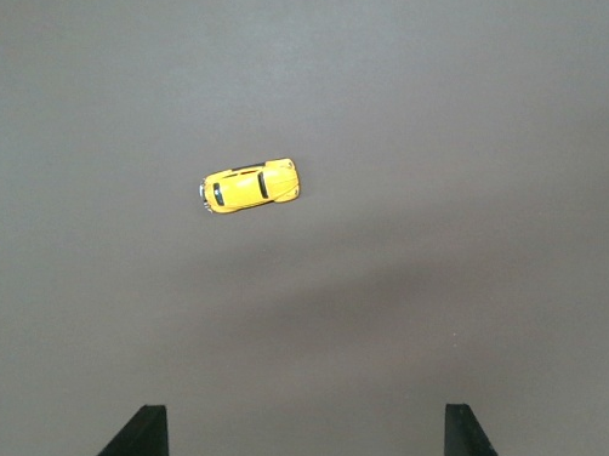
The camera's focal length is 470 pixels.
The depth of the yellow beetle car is 51.1 centimetres.
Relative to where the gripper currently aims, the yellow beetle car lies 8.3 centimetres to the left and 8.4 centimetres up.
